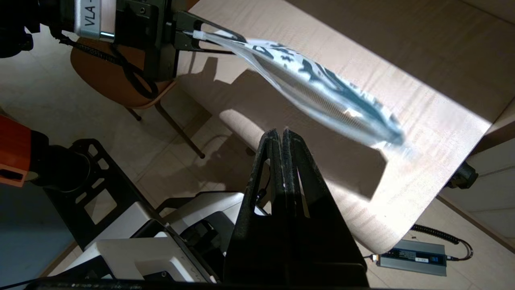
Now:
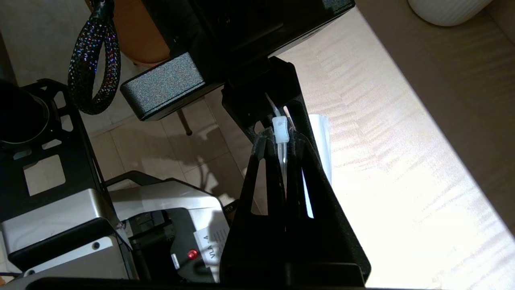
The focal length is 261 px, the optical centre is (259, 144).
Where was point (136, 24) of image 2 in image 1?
[127, 80]
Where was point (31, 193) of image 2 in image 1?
[96, 222]
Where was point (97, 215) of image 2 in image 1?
[148, 218]
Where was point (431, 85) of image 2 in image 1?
[336, 15]
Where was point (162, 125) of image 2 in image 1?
[178, 159]
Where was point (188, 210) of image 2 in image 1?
[222, 211]
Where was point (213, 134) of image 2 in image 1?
[222, 150]
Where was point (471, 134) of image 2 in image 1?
[375, 34]
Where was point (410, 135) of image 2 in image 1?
[332, 53]
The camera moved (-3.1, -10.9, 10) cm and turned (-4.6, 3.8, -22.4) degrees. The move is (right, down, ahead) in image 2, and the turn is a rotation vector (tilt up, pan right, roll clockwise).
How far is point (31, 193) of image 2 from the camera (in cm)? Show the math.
Match in image 1: (96, 222)
Lens distortion: small
Corrected for the turn = (96, 222) rotated by (4.6, -3.8, 22.4) degrees = (59, 130)
Parallax in y = 130 - 193 = -63 px
Pixels from centre = 130 - 144 = -14 px
Depth = (focal length * move down - pixels from centre * move ahead) / parallax = (261 * (-10.9) - (-14) * 10) / (-63) = (-2844.9 - (-140)) / (-63) = -2704.9 / (-63) = 42.9 cm
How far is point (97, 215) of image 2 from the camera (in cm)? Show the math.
Match in image 1: (148, 218)
Lens distortion: small
Corrected for the turn = (148, 218) rotated by (4.6, -3.8, 22.4) degrees = (112, 147)
Parallax in y = 147 - 215 = -68 px
Pixels from centre = 147 - 144 = 3 px
Depth = (focal length * move down - pixels from centre * move ahead) / parallax = (261 * (-10.9) - 3 * 10) / (-68) = (-2844.9 - 30) / (-68) = -2874.9 / (-68) = 42.3 cm
